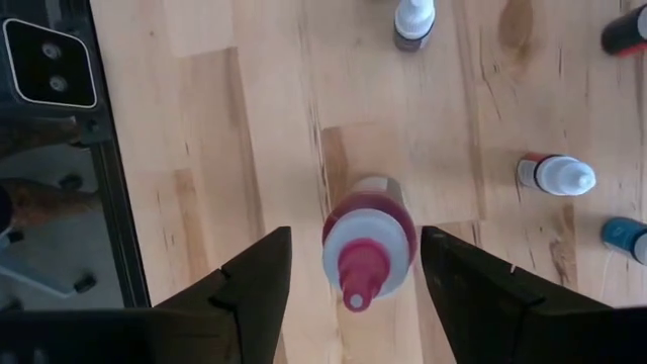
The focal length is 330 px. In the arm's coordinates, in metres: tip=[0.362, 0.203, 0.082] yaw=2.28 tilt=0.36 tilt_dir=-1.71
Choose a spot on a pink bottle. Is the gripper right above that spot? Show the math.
Pink bottle: pixel (366, 240)
Where the gripper would land: (360, 240)
Error right in the picture ≈ 0.003 m
Error up in the picture ≈ 0.004 m
Picture right, in the arm's axes = (cos(yaw), sin(yaw)) = (cos(2.28), sin(2.28)) = (-0.651, 0.759)
Picture up, in the arm's axes = (-sin(yaw), cos(yaw)) = (-0.759, -0.651)
Move = error right × picture right + error up × picture up = 0.003 × (-0.651, 0.759) + 0.004 × (-0.759, -0.651) = (-0.005, 0.000) m
Goal = tip + move = (0.362, 0.203) + (-0.005, 0.000) = (0.357, 0.203) m
Length of the move = √((-0.005)² + 0.000²) = 0.005 m
Lined up (within 0.02 m)? 0.005 < 0.02, so yes
